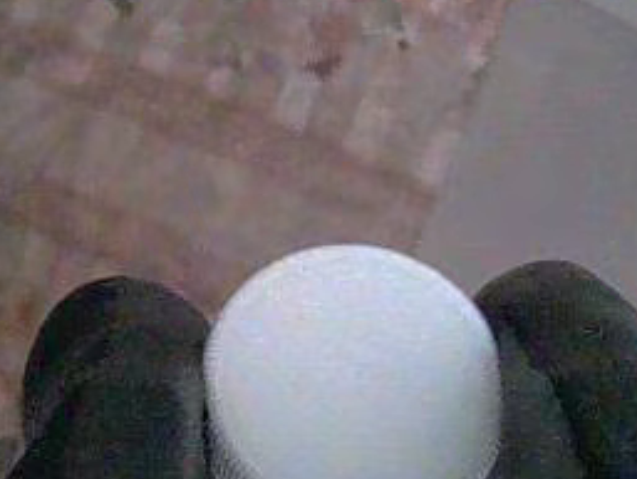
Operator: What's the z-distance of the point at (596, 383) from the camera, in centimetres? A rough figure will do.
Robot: It's 8 cm away.
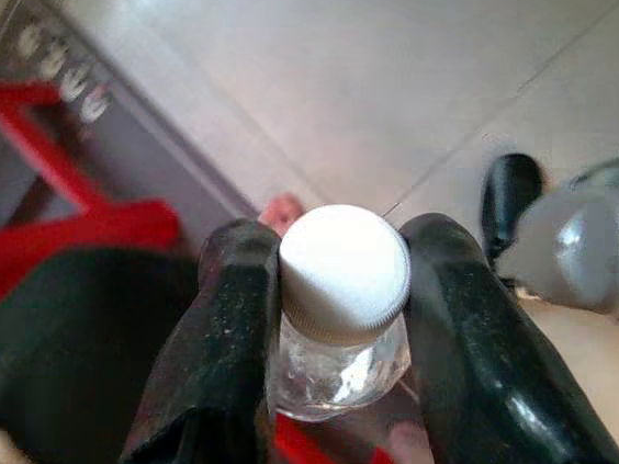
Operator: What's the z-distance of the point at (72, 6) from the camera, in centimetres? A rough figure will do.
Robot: It's 72 cm away.
